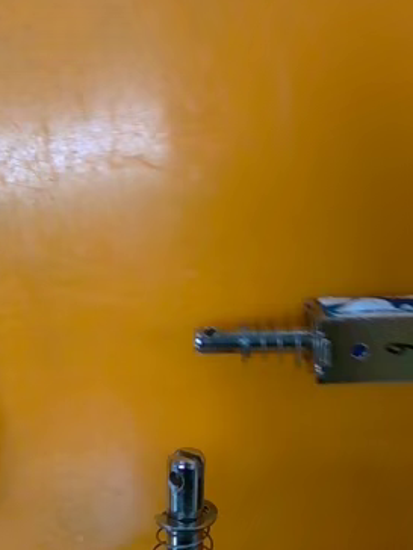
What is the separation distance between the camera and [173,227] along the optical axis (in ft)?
0.404

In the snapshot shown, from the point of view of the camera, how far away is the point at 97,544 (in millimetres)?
137

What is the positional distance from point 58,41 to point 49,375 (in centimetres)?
6.8

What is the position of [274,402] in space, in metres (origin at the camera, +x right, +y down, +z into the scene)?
(0.015, 0.029, 0.131)

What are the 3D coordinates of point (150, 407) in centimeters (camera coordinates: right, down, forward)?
(-1.3, 3.0, 13.0)

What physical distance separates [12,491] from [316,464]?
0.234ft

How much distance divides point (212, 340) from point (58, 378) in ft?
0.123

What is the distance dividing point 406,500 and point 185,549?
6.8 cm

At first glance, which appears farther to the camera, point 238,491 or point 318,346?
point 238,491

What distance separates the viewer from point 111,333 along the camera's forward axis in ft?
0.417

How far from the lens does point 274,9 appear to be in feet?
0.381

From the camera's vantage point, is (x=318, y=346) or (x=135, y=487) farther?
(x=135, y=487)

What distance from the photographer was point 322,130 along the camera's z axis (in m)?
0.120

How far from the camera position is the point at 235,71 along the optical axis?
0.118m

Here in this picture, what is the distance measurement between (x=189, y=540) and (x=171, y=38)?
9.1 cm

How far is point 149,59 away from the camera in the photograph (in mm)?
117

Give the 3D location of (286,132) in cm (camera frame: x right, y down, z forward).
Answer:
(1.6, -2.8, 12.0)

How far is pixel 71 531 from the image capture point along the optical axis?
0.136 metres

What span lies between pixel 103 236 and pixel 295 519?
7.9cm

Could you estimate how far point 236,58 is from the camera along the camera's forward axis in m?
0.118
